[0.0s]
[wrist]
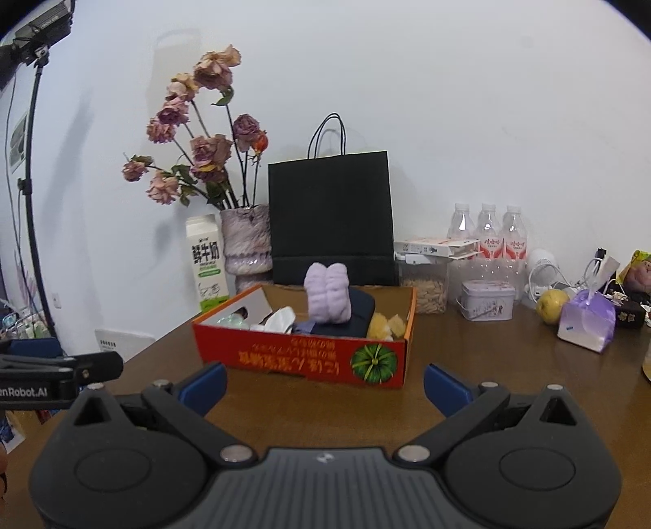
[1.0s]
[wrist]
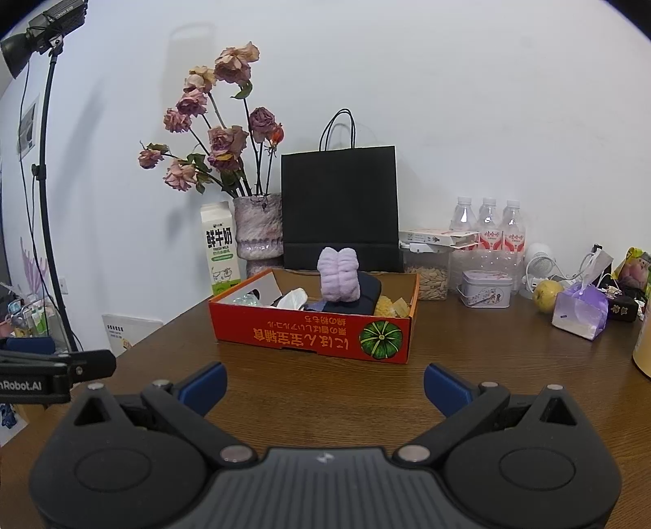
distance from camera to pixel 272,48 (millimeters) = 612
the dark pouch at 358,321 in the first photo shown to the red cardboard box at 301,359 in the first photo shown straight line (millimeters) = 96
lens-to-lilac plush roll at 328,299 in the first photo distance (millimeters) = 379
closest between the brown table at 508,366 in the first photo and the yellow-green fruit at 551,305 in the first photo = brown table
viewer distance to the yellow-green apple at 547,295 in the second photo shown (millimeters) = 486
